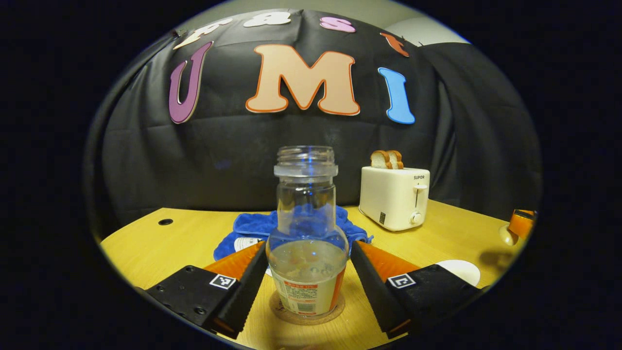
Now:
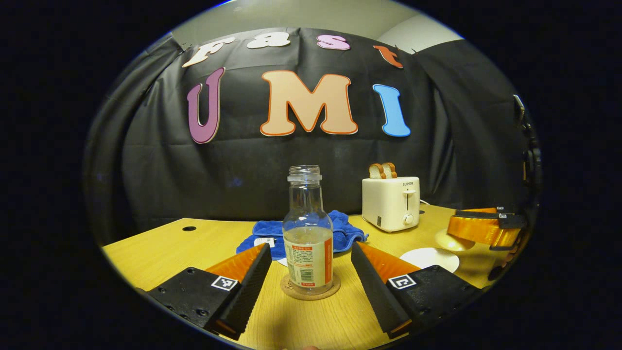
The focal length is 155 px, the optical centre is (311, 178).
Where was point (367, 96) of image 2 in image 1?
[371, 78]
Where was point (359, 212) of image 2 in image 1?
[355, 204]
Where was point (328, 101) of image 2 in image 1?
[329, 78]
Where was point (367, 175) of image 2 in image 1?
[368, 162]
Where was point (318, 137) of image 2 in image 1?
[314, 116]
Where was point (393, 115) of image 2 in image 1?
[398, 101]
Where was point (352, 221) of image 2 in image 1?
[351, 218]
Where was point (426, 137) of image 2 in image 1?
[430, 128]
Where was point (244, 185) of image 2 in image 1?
[225, 171]
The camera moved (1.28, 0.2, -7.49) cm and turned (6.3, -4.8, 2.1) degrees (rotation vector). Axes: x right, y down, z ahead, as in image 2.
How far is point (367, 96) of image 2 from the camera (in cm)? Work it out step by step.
Same point in image 1: (371, 78)
Lens distortion: too large to triangulate
Depth by eye ≈ 50.9 cm
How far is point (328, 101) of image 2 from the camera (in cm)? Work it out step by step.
Same point in image 1: (329, 78)
Lens distortion: too large to triangulate
Depth by eye ≈ 48.2 cm
